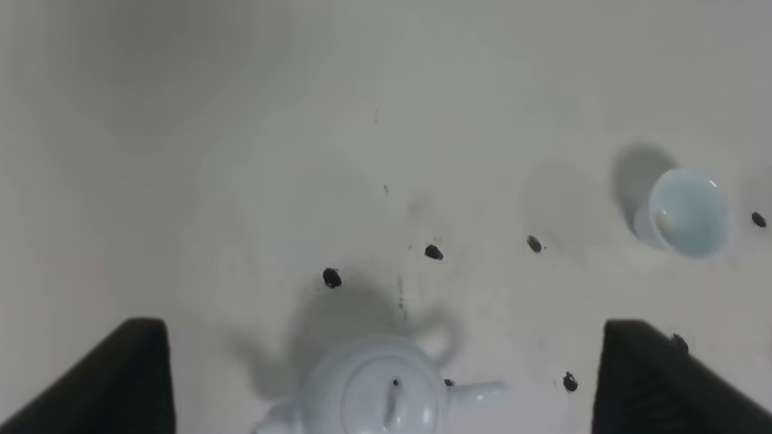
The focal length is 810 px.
<question>How far is the blue porcelain teapot @ (368, 426) from the end effector fingertips? Report lengths in metres.</question>
<answer>0.267 m</answer>
